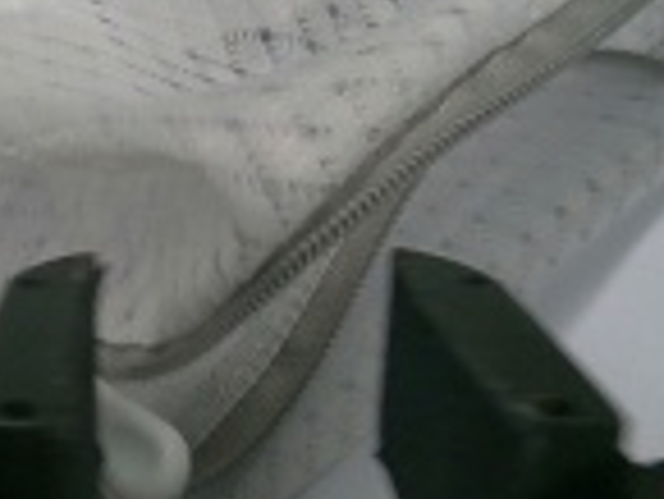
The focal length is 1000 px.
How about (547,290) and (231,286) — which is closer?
(231,286)

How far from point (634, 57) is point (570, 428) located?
113 mm

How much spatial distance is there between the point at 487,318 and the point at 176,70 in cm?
9.6

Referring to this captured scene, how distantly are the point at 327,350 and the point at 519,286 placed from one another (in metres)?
0.038

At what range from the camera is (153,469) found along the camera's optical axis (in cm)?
9.7

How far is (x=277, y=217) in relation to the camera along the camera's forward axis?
0.098 m

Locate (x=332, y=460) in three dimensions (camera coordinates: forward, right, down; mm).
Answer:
(118, 0, 25)

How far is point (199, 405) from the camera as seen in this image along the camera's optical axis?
0.368 feet

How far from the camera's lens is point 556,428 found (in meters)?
0.074

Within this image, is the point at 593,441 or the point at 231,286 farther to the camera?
the point at 231,286

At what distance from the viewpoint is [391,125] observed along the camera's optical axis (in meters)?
0.100

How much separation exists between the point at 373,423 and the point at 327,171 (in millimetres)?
37

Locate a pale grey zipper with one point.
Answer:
[451, 112]

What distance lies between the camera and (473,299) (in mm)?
92

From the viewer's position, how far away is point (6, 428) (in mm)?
69

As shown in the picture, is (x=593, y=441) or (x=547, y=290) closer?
(x=593, y=441)

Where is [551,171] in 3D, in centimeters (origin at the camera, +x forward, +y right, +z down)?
(15.8, 3.2, -1.1)

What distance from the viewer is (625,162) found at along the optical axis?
161 millimetres
